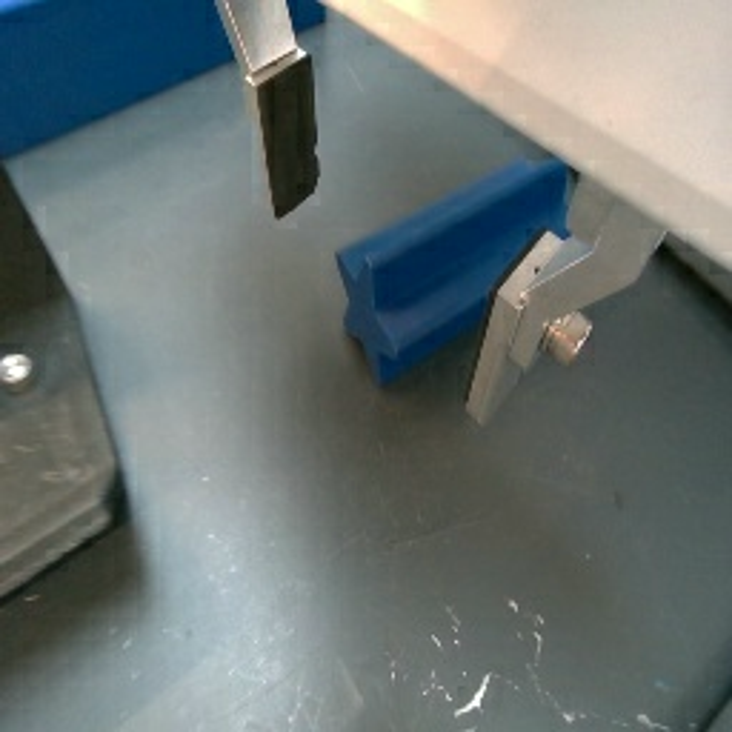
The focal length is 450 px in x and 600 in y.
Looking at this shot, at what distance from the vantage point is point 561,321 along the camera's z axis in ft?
0.346

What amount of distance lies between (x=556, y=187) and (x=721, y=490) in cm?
10.9

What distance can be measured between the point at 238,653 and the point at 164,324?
106 millimetres

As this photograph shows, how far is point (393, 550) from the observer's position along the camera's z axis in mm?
152

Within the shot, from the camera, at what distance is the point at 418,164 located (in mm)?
245

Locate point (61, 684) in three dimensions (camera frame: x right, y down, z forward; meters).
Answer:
(-0.087, 0.070, 0.130)

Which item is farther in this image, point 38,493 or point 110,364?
point 110,364

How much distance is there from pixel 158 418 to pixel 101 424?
19 millimetres

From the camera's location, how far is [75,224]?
0.213m

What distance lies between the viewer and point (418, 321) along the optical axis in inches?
6.36

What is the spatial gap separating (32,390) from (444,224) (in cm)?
15.9

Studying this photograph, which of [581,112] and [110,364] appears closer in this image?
[581,112]

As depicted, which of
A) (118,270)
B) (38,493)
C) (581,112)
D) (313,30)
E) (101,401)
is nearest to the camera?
(581,112)

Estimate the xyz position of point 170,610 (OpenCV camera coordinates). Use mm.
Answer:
(-59, 58, 140)

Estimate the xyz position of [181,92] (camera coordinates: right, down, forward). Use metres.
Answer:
(-0.105, -0.123, 0.265)

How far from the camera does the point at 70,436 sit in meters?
0.157

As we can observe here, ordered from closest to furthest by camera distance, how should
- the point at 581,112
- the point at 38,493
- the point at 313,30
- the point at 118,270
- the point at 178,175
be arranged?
1. the point at 581,112
2. the point at 38,493
3. the point at 118,270
4. the point at 178,175
5. the point at 313,30

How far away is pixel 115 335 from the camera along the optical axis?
0.608ft

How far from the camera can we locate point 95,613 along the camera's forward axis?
0.139 metres

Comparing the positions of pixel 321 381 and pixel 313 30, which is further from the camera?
pixel 313 30

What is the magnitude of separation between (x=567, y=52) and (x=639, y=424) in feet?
0.498

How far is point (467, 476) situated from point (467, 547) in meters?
0.020

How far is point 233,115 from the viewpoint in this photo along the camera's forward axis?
0.257 m
